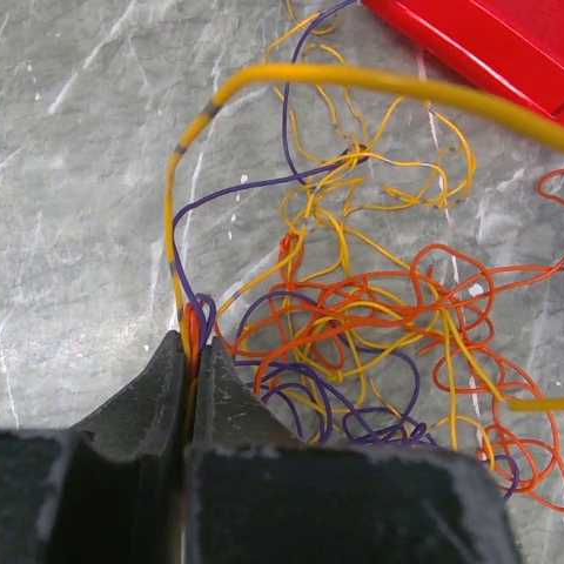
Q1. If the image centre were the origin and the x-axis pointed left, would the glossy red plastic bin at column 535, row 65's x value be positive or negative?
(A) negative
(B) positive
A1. A

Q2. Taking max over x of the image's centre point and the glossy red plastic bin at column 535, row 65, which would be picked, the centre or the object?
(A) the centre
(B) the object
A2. B

